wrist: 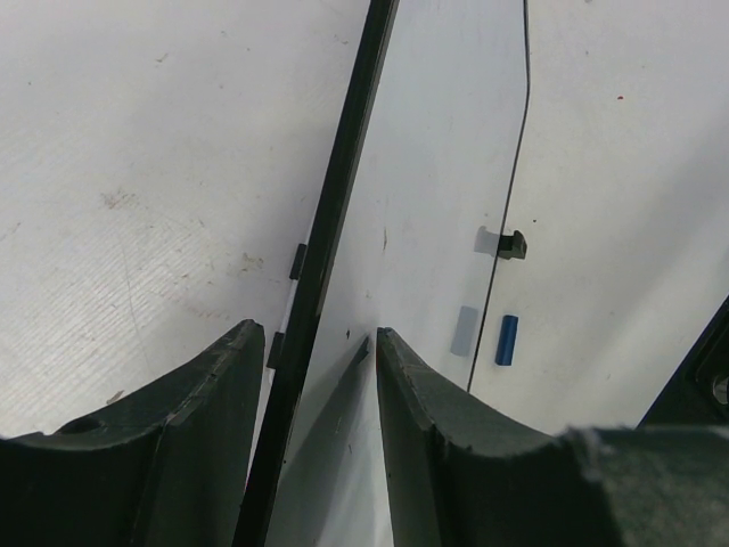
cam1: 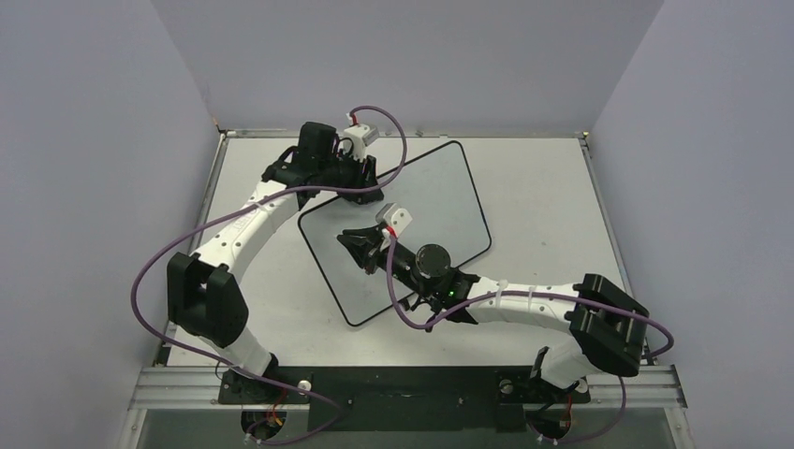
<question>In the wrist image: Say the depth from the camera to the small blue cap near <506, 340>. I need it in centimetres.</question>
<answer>41.2cm.</answer>
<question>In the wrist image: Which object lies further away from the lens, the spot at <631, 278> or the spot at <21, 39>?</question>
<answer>The spot at <631, 278>.</answer>
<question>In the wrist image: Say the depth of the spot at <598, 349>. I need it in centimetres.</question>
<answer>45.4cm.</answer>
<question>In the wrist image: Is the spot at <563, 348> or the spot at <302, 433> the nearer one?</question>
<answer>The spot at <302, 433>.</answer>
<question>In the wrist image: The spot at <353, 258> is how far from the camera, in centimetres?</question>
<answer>13.1cm.</answer>
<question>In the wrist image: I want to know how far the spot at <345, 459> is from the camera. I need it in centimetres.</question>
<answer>14.6cm.</answer>
